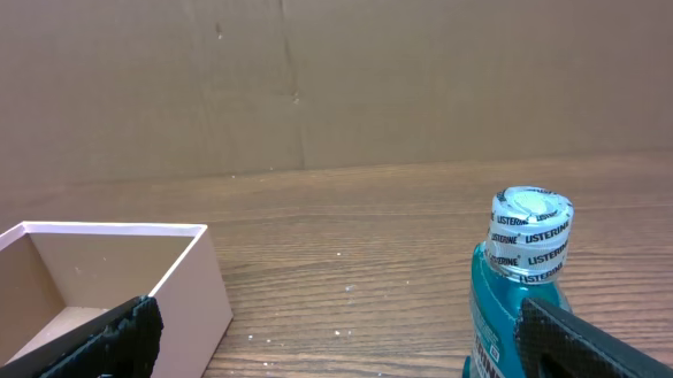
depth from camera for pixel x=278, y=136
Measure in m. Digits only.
0.615
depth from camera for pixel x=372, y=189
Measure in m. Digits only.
0.558
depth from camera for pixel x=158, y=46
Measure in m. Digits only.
0.557
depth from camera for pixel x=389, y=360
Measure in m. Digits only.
0.297
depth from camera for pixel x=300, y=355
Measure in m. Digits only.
0.308
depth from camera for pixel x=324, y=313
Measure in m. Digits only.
0.346
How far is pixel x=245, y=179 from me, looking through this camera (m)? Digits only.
0.626
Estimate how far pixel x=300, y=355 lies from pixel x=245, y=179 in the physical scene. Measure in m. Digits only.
0.374
